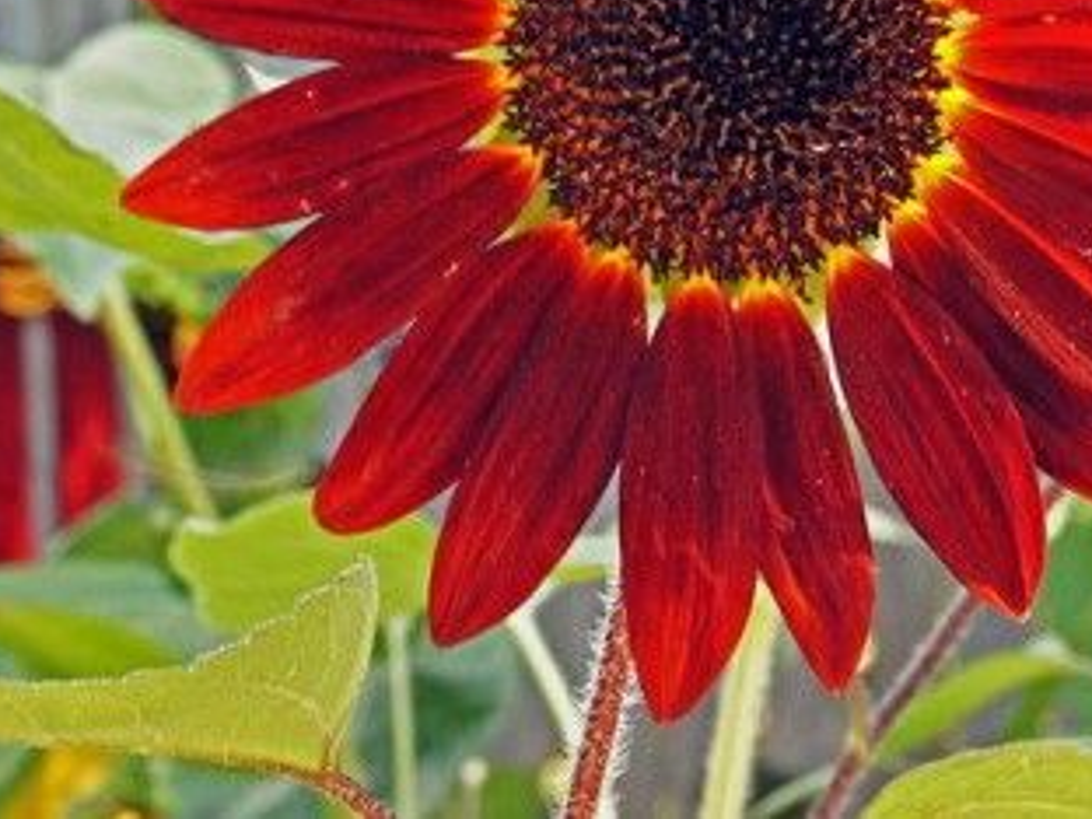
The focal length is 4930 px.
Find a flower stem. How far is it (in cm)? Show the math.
Position in the image: (152, 404)
Opposite edges: (106, 288), (197, 516)
Size in pixels = √((197 - 106)² + (516 - 288)²) = 245 px
True size ≈ 5.0 cm
Depth = focal length · true size / size in pixels = 4930 · 5.0 / 245 = 100.6 cm
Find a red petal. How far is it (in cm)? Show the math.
Position in the image: (691, 502)
Opposite edges: (677, 715), (701, 281)
Size in pixels = √((701 - 677)² + (715 - 281)²) = 435 px
True size ≈ 5.0 cm
Depth = focal length · true size / size in pixels = 4930 · 5.0 / 435 = 56.7 cm
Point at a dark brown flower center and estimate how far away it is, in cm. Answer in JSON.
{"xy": [726, 64], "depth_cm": 62.6}
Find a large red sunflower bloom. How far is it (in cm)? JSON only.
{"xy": [729, 96], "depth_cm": 62.5}
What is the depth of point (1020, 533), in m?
0.567
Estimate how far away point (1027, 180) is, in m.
0.594
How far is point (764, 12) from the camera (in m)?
0.620
